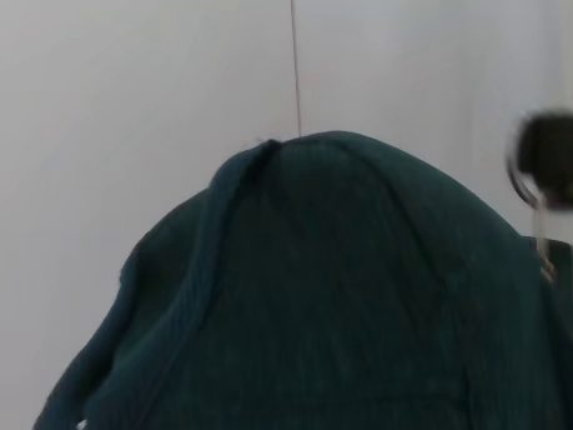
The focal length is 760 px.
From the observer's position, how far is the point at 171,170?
1.795ft

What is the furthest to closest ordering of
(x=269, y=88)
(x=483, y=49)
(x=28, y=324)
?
(x=483, y=49), (x=269, y=88), (x=28, y=324)

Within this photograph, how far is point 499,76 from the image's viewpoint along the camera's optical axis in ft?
3.341

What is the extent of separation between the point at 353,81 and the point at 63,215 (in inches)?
14.00

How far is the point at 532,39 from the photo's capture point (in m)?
1.120

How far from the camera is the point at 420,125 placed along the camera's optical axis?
2.751 ft

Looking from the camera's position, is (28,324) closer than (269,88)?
Yes

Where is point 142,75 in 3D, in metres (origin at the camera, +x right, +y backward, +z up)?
(-0.099, -0.532, 0.096)

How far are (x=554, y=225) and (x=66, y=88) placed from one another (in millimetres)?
878

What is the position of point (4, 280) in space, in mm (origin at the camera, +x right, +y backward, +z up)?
(-162, -445, -38)

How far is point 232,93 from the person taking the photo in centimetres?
60.2

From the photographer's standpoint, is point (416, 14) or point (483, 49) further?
point (483, 49)

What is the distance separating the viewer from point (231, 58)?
603mm

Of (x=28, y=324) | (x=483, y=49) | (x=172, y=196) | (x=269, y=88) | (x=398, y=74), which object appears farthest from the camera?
(x=483, y=49)

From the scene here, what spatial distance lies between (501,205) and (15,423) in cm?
72.2

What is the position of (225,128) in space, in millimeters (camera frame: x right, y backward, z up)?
(-47, -594, 67)

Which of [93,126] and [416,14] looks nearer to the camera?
[93,126]

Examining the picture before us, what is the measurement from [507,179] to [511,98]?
0.116 meters

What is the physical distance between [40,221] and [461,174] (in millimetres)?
578

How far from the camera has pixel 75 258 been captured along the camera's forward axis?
1.580 feet

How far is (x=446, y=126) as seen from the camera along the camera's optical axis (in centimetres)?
88.8

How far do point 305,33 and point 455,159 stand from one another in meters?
0.303

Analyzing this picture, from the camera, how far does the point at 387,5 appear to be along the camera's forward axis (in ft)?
2.607
